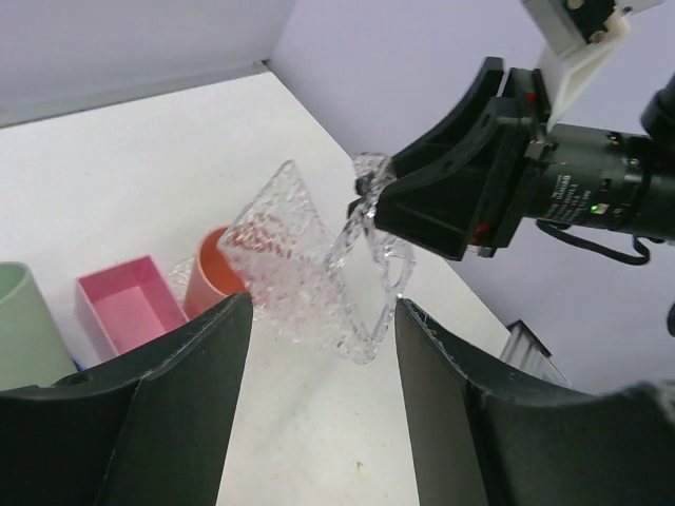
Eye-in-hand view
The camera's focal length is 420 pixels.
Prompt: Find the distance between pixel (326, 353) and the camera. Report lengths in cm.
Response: 56.2

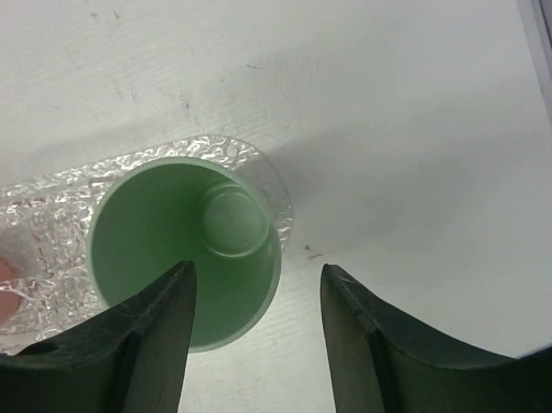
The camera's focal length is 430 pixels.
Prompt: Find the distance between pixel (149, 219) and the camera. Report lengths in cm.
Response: 22.9

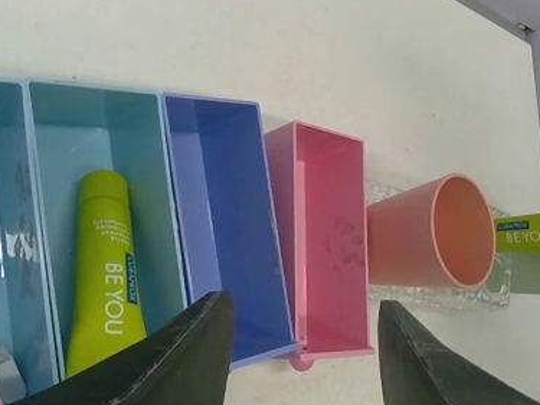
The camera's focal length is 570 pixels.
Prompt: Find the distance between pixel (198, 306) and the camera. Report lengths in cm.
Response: 13.2

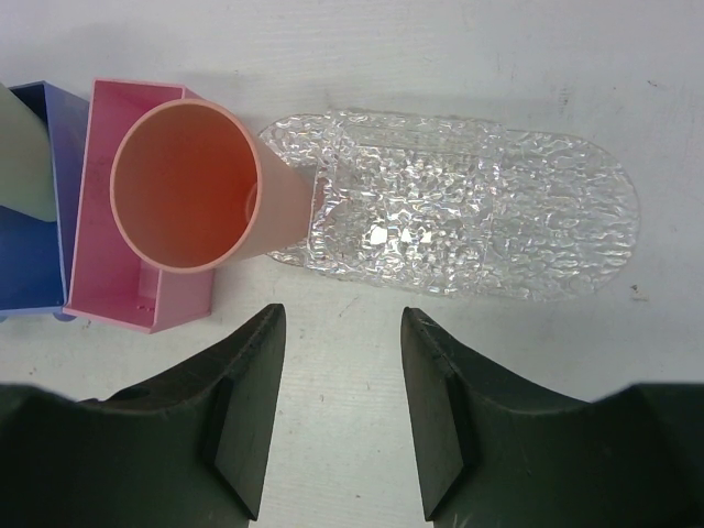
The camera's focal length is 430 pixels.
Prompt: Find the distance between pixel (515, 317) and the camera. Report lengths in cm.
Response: 30.5

